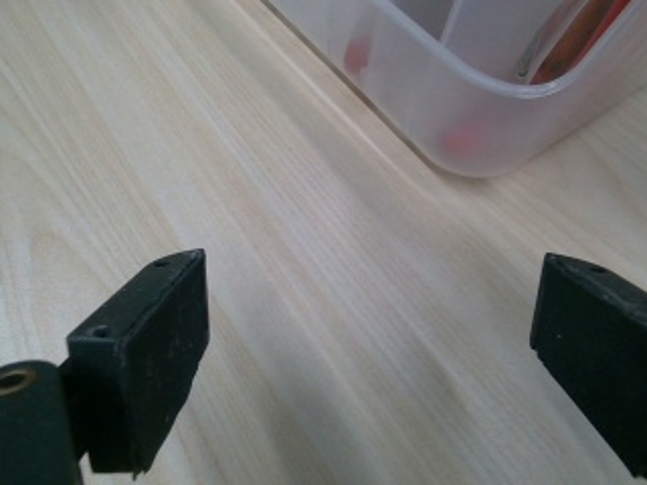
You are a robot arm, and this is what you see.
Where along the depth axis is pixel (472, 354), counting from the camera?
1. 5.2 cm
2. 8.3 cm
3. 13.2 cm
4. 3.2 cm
3
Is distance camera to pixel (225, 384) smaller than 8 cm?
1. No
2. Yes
1
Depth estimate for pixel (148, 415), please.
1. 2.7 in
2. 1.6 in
1
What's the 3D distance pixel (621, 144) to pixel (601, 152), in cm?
1.1 cm.
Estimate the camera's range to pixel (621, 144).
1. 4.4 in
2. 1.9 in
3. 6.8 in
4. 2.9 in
3
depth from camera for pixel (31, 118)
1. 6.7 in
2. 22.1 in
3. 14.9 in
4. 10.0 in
1
